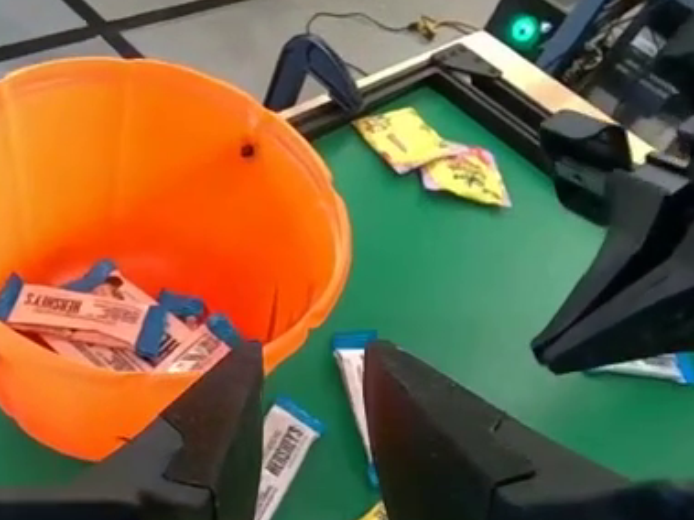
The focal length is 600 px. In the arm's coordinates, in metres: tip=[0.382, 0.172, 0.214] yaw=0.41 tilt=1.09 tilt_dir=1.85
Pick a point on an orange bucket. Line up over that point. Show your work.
Orange bucket: pixel (116, 152)
Going straight down, the gripper lands: below the image
Offset right in the image ≈ -0.066 m
Offset up in the image ≈ 0.204 m
Image right, in the arm's axes = (cos(yaw), sin(yaw)) = (cos(0.41), sin(0.41)) = (0.917, 0.399)
Image up, in the arm's axes = (-sin(yaw), cos(yaw)) = (-0.399, 0.917)
Move = offset right × image right + offset up × image up = -0.066 × (0.917, 0.399) + 0.204 × (-0.399, 0.917) = (-0.142, 0.161) m
New position = tip + move = (0.382, 0.172) + (-0.142, 0.161) = (0.240, 0.333) m
Distance to move = √((-0.142)² + 0.161²) = 0.215 m
Already lined up (within 0.02 m)? 0.215 ≥ 0.02, so no
